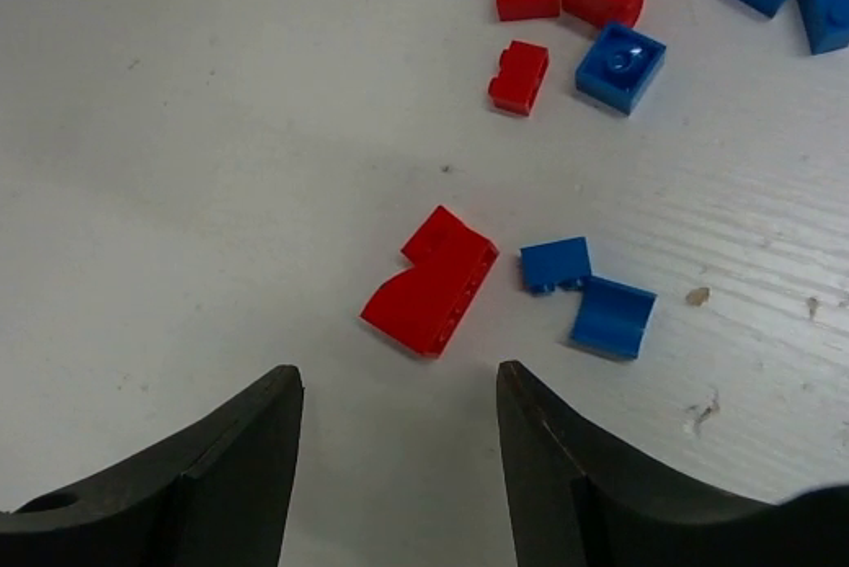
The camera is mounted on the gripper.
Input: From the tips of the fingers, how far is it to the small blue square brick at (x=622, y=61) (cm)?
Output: Roughly 9.3cm.
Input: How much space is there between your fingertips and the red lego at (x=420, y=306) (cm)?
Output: 1.8cm from the fingertips.
